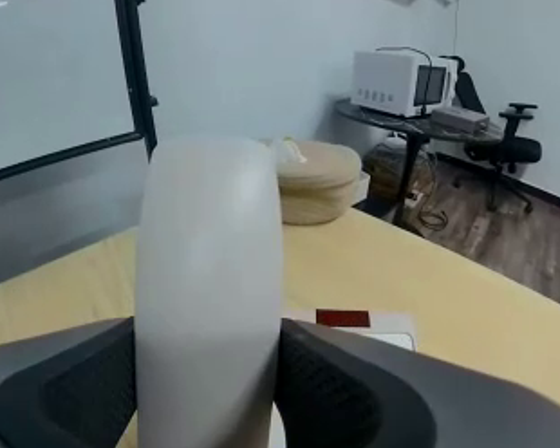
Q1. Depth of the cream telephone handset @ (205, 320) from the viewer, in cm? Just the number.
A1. 7.7

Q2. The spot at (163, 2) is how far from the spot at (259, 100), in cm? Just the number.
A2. 52.3

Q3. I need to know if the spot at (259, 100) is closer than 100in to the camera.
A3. Yep

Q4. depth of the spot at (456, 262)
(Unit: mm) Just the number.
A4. 352

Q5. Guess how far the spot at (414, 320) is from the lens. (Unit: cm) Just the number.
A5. 28.2

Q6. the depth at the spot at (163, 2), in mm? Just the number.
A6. 616

